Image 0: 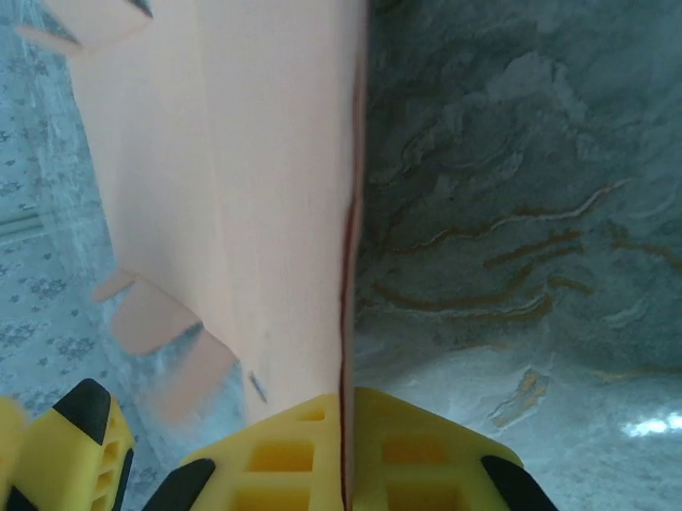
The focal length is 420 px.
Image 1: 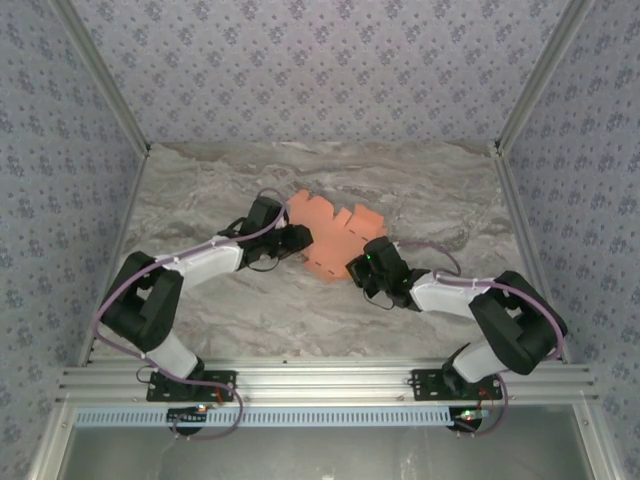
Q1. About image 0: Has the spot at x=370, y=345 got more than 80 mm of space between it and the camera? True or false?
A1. true

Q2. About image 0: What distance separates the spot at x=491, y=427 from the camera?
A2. approx. 112 mm

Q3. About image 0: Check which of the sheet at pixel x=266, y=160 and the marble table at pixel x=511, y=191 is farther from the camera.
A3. the sheet

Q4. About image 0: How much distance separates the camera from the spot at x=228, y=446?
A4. approx. 68 mm

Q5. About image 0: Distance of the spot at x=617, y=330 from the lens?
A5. approx. 80 mm

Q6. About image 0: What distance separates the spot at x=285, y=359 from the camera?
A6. approx. 183 mm

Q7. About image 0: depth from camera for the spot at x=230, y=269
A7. approx. 197 mm

